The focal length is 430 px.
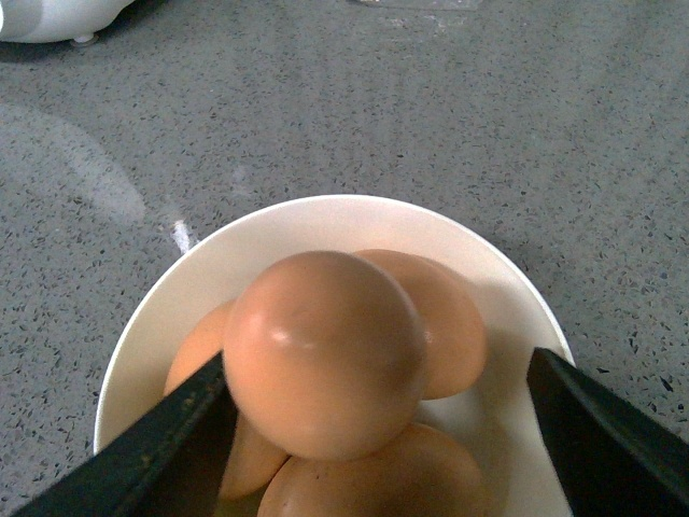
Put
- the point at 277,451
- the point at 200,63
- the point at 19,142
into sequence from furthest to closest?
the point at 200,63
the point at 19,142
the point at 277,451

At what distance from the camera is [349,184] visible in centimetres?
20.8

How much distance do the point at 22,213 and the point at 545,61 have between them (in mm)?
304

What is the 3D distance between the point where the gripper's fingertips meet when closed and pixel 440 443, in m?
0.027

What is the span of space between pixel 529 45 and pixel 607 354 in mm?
211

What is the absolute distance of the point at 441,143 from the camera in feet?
0.728

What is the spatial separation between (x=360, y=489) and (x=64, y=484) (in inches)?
2.33

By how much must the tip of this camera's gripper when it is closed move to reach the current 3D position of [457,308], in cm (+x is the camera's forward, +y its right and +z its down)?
(2.2, 2.4, -1.0)

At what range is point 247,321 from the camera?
7.8 cm

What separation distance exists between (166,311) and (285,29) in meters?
0.251

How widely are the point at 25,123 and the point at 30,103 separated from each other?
20 mm

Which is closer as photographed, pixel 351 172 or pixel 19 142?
pixel 351 172

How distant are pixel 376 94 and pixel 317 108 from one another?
3.6 centimetres

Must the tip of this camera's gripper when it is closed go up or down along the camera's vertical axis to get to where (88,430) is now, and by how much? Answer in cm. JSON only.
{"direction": "down", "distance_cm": 3.5}

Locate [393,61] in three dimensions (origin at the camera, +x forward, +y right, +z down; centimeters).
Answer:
(26.9, 3.0, -12.7)

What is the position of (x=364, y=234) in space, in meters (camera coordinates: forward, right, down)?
(0.138, 0.006, -0.010)

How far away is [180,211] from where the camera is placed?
204 mm

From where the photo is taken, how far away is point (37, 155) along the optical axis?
0.234 metres

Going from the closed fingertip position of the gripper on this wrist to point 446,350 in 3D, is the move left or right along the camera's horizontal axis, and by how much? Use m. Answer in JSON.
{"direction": "right", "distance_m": 0.020}

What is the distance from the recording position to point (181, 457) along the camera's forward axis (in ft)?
0.224

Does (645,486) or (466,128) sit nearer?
(645,486)

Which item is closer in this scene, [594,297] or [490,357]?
[490,357]

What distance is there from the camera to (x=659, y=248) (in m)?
0.179

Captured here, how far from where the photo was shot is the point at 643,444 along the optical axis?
0.224 ft

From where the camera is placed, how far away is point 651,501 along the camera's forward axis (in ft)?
0.216

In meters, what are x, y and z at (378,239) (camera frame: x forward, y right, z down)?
(0.137, 0.011, -0.008)

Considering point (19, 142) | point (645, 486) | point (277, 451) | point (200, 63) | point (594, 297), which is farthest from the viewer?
point (200, 63)
